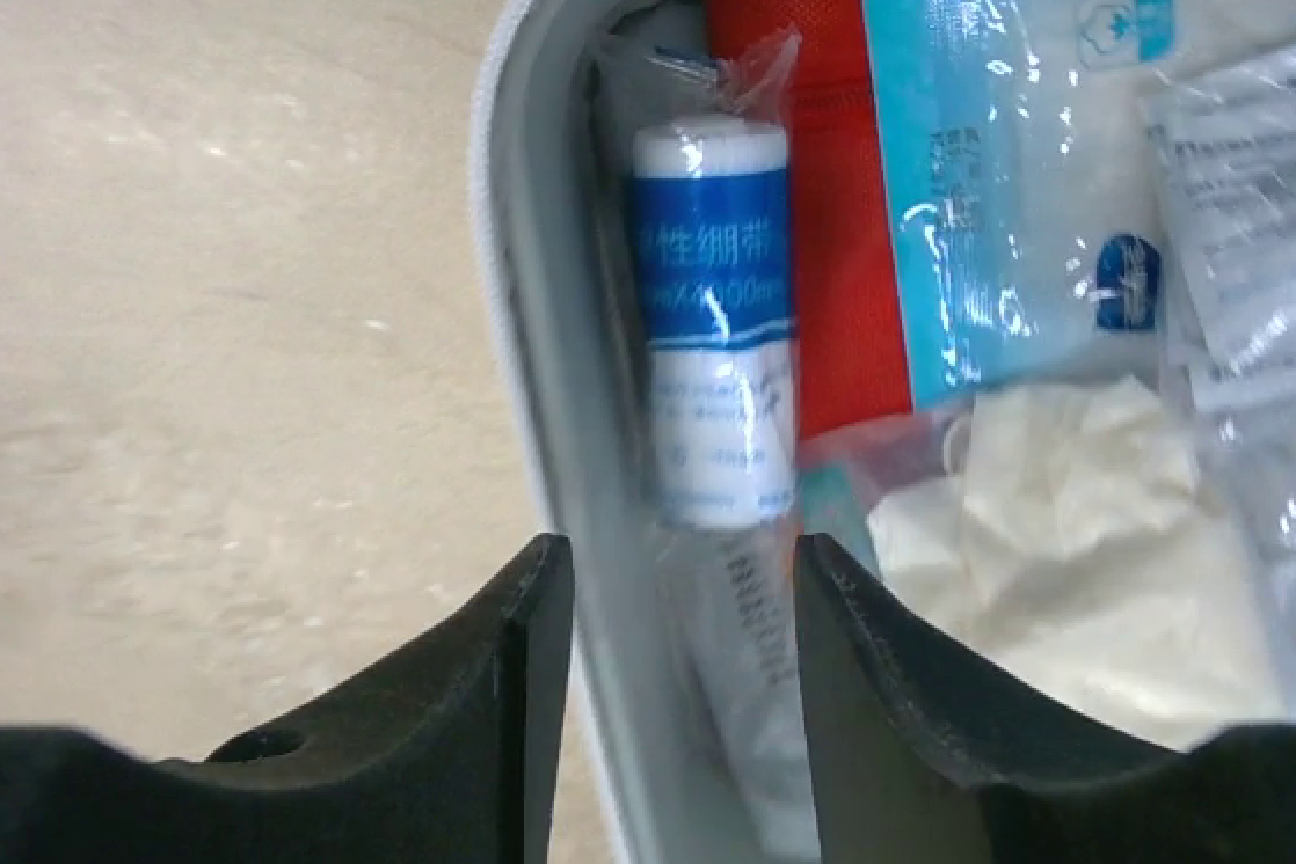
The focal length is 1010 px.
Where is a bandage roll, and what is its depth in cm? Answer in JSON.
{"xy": [712, 232], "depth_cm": 18.7}
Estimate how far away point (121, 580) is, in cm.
27.4
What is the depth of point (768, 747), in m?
0.24
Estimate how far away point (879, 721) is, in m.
0.08
